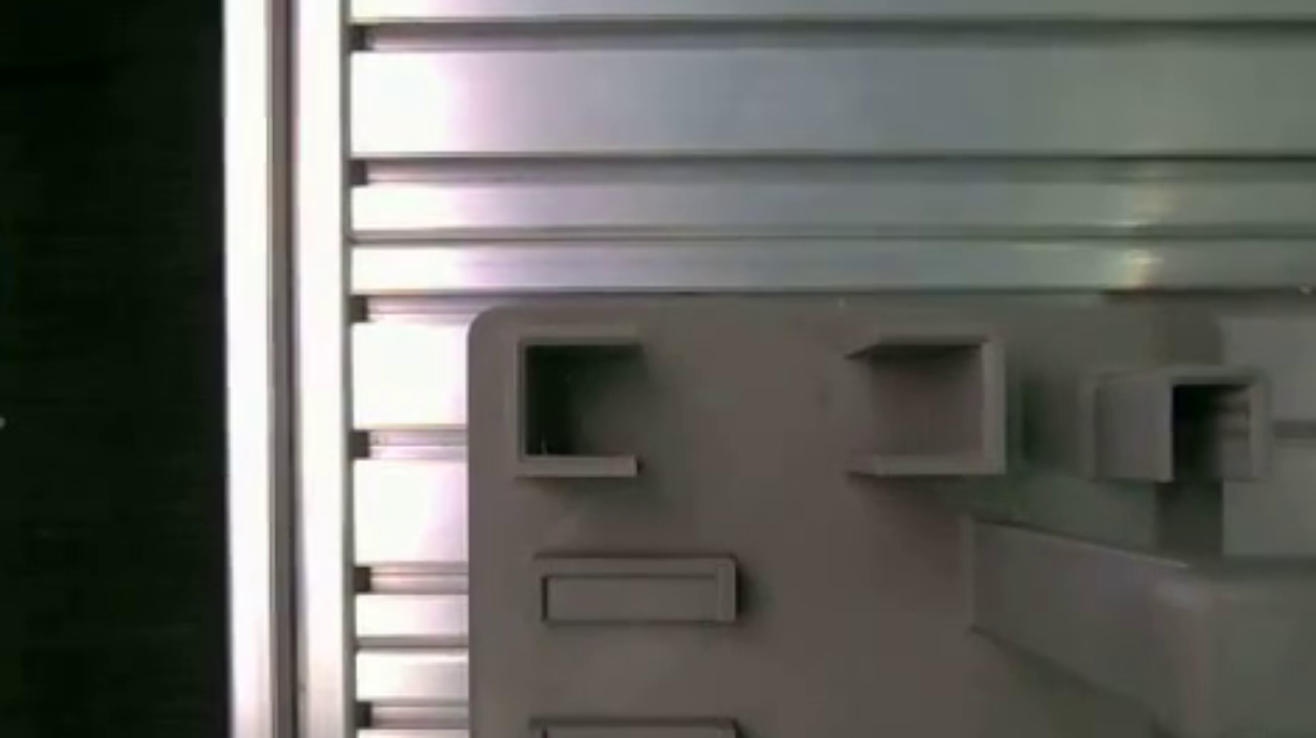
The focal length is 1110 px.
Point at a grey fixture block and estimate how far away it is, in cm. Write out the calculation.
Location: (1236, 658)
Opposite edges: (1148, 715), (1172, 559)
Apparent size = sqrt((1172 - 1148)^2 + (715 - 559)^2) = 158 px
True size: about 2.8 cm
Distance from the camera = focal length * true size / apparent size = 1110 * 2.8 / 158 = 19.7 cm
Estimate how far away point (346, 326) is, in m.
0.327
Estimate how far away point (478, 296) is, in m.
0.328
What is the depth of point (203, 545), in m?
1.191
